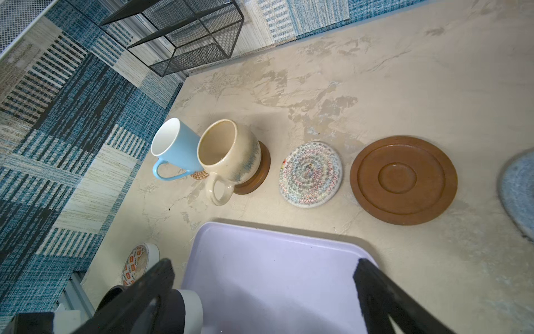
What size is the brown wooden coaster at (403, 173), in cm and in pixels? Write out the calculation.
Real size ≈ 11.0 cm
Edges: (403, 136), (403, 225)
Apparent size = 225 - 136 = 89 px
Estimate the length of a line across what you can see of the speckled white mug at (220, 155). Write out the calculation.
Real size ≈ 11.1 cm
Edges: (201, 136), (246, 180)
Apparent size = √((246 - 201)² + (180 - 136)²) = 63 px
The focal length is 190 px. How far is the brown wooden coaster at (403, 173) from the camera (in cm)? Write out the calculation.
Distance from the camera = focal length · real size / apparent size = 190 · 11.0 / 89 = 23.5 cm
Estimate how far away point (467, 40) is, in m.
0.27
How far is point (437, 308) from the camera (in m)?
0.19
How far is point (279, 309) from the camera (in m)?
0.25
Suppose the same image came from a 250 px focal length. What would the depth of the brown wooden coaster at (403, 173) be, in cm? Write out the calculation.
Distance from the camera = focal length · real size / apparent size = 250 · 11.0 / 89 = 30.9 cm
